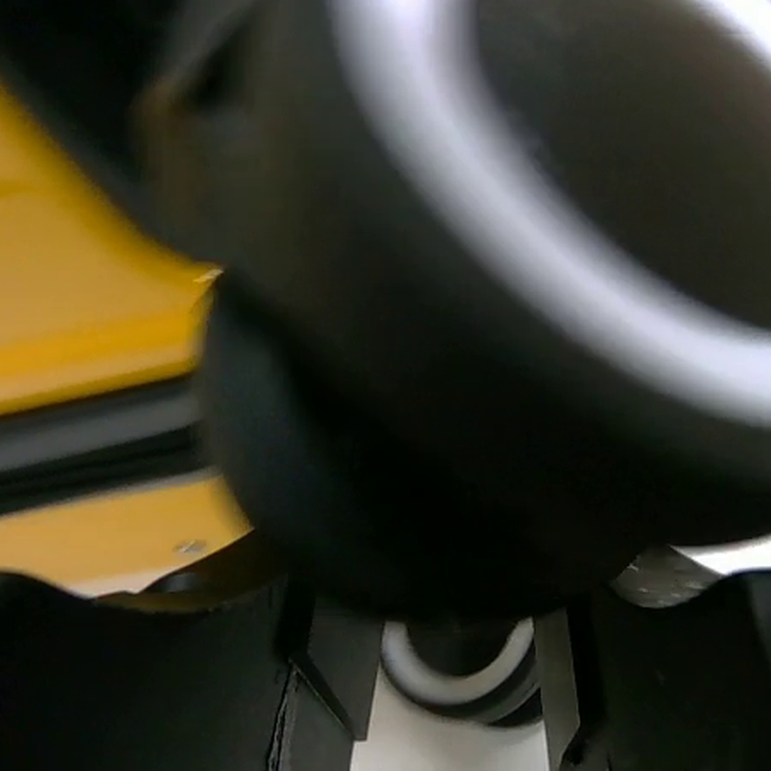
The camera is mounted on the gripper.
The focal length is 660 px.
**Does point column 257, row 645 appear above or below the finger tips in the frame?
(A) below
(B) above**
A

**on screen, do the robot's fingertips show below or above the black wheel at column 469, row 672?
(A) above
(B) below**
A

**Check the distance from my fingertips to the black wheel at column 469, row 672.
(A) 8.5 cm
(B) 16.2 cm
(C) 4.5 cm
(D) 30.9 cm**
A

